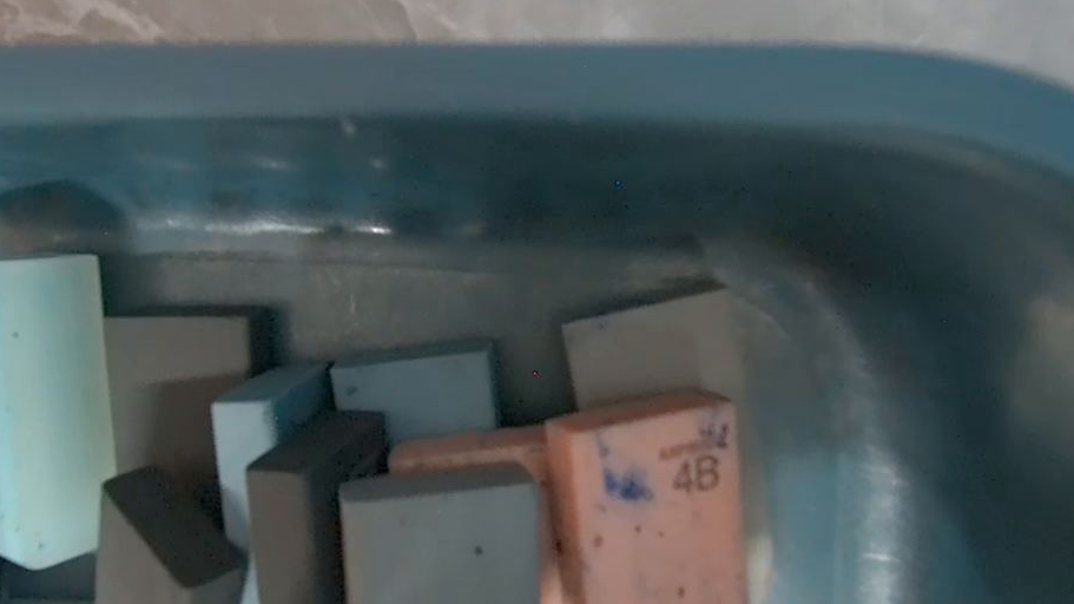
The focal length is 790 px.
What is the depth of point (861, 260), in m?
0.11
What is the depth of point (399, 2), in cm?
12.5
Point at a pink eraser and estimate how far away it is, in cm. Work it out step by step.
Pixel: (637, 457)
Edge pixels: (566, 592), (745, 575)
Span in pixels = sqrt((745 - 566)^2 + (592 - 575)^2) = 180 px
Real span ≈ 2.5 cm
Distance = focal length * real span / span in pixels = 790 * 2.5 / 180 = 11.0 cm
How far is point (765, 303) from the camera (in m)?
0.12
